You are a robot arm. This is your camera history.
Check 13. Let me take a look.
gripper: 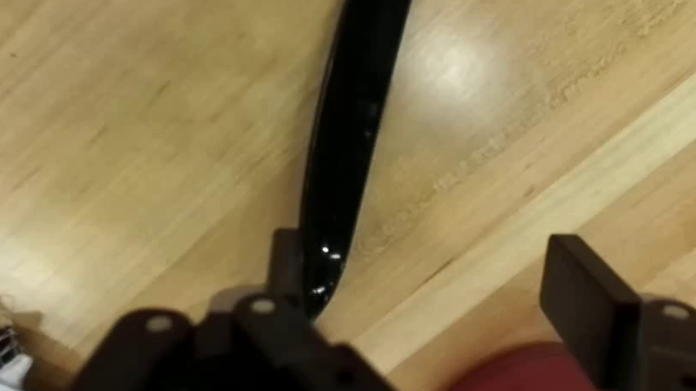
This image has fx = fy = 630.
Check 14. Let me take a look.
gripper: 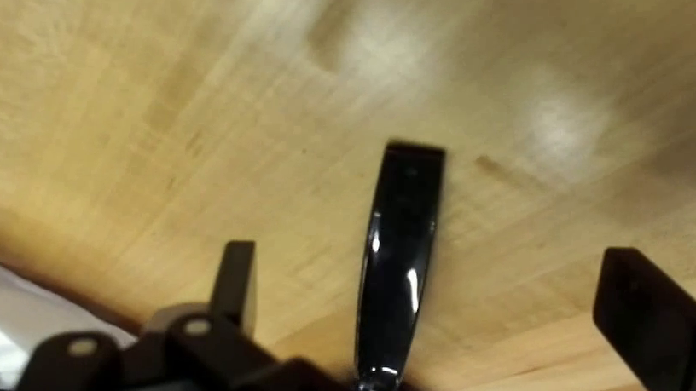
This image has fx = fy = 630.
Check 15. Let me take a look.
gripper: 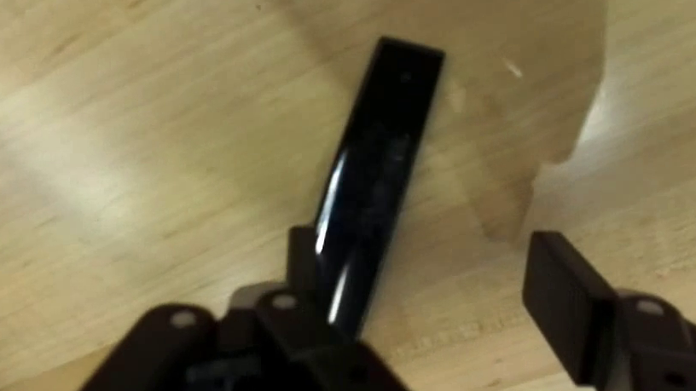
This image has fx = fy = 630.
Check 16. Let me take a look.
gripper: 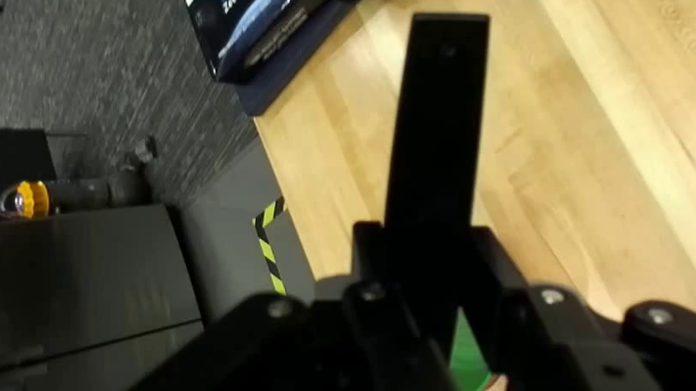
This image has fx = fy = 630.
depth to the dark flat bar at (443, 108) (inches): 6
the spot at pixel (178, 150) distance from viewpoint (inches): 110
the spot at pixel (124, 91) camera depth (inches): 123
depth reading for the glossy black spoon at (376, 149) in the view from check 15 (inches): 6
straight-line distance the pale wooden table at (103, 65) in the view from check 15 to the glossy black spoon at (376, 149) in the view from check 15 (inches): 3
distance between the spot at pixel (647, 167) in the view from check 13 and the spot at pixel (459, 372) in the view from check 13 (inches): 4
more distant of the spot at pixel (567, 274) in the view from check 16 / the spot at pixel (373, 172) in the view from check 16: spot at pixel (373, 172) in the view from check 16
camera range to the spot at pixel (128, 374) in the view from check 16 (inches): 94
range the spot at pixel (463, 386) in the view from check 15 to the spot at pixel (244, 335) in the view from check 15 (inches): 5
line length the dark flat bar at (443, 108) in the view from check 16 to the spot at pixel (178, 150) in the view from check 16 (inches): 109
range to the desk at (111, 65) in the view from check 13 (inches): 7
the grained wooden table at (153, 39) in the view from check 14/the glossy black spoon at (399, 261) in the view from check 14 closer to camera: grained wooden table
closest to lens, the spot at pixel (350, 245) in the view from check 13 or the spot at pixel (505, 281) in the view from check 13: spot at pixel (350, 245) in the view from check 13
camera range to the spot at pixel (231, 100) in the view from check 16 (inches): 97
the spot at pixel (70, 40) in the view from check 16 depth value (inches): 141
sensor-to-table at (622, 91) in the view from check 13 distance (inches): 9
